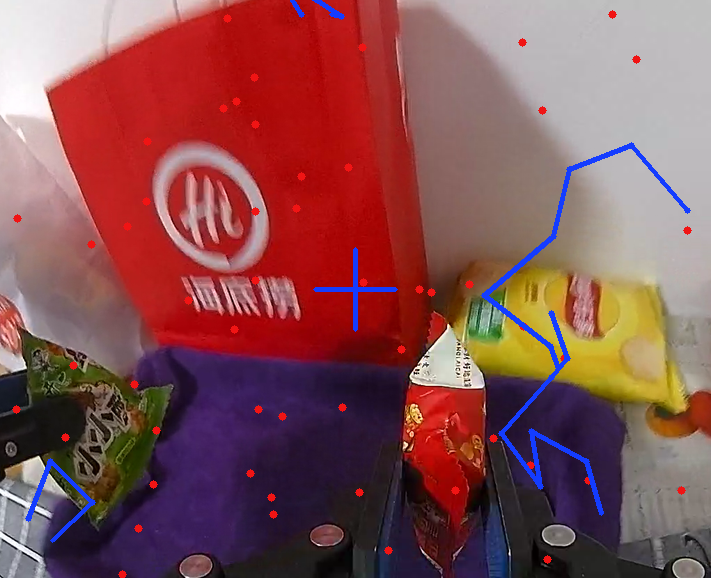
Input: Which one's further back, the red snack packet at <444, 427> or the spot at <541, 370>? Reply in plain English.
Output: The spot at <541, 370> is more distant.
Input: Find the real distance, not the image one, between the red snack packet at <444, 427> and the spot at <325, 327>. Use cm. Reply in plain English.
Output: Estimated: 17.9cm.
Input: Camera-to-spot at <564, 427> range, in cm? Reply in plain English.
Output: Looks like 22.5cm.
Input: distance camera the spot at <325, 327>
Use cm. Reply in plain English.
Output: Depth: 27.8cm.
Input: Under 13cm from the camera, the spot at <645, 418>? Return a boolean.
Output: false
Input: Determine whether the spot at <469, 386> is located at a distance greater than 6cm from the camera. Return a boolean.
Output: true
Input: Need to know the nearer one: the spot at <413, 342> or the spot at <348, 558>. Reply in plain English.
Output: Going with the spot at <348, 558>.
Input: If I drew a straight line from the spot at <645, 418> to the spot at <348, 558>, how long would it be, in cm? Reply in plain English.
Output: It comes to 27.1cm.
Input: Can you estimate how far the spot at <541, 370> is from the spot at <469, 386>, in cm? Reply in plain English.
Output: About 17.0cm apart.
